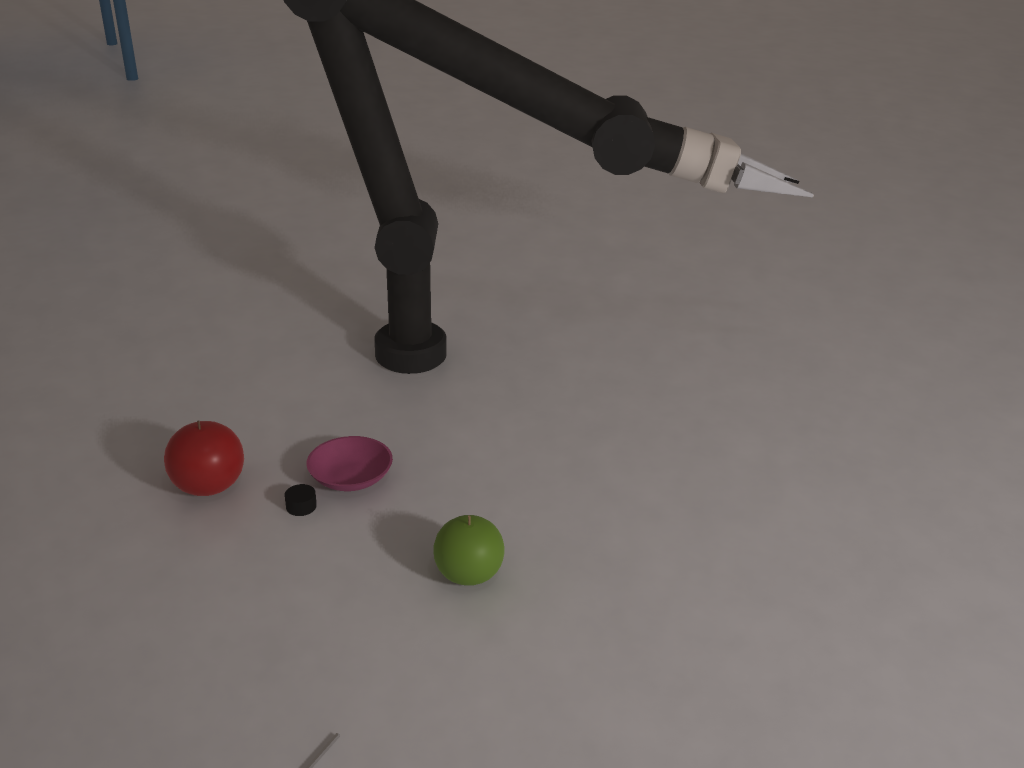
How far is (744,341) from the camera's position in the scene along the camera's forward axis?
1.459 metres

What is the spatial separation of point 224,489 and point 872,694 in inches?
26.99

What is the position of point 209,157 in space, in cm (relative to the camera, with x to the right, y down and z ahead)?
(-60.9, -45.6, 205.8)

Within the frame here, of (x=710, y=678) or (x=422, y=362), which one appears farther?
(x=422, y=362)

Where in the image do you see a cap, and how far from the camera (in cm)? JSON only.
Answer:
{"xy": [300, 500], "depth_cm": 109.5}

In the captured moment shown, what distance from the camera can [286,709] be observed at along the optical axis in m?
0.879

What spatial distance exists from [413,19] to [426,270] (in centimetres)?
31.3

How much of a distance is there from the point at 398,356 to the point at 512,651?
51.3 cm

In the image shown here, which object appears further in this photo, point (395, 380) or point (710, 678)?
point (395, 380)

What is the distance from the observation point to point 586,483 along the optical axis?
116.4 cm

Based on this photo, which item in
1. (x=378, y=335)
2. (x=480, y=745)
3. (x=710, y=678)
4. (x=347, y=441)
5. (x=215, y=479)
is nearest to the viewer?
(x=480, y=745)

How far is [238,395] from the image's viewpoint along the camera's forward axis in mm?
1304

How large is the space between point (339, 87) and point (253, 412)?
40.7cm

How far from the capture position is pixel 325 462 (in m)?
1.170

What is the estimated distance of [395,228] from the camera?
1.256 meters

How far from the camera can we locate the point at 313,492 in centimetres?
110.7

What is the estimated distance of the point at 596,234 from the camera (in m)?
1.773

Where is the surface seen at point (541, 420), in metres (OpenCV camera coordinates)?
(0.037, 0.045, 1.272)
